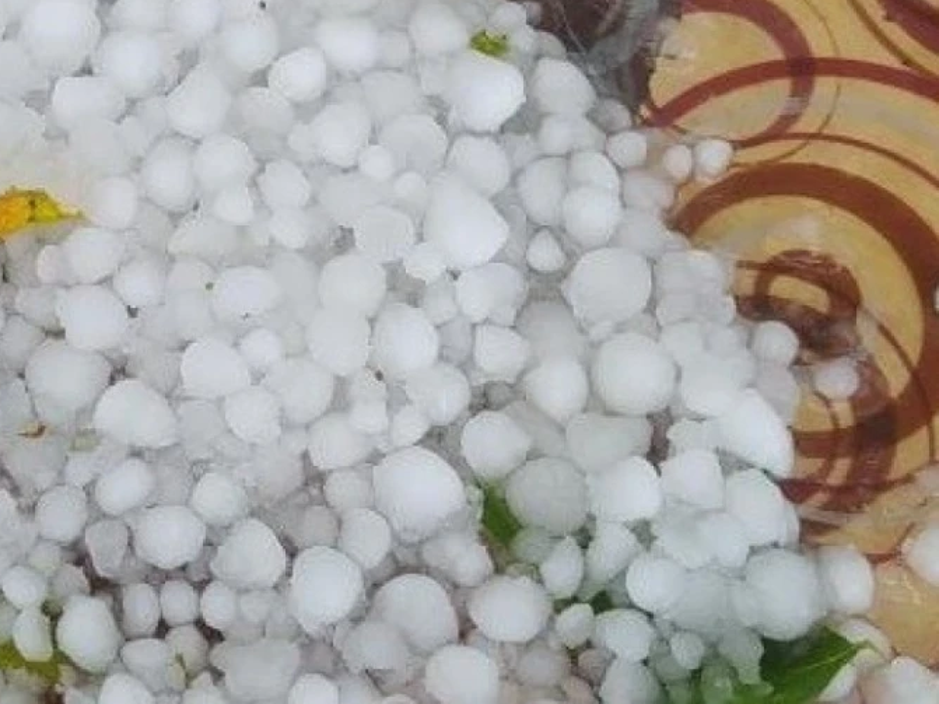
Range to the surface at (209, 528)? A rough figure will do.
That's 53 centimetres.
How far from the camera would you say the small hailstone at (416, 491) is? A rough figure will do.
Roughly 52 centimetres from the viewpoint.
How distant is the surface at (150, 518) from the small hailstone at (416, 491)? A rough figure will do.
approx 5 centimetres
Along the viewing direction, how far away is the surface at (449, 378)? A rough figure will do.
It's 52 centimetres away.
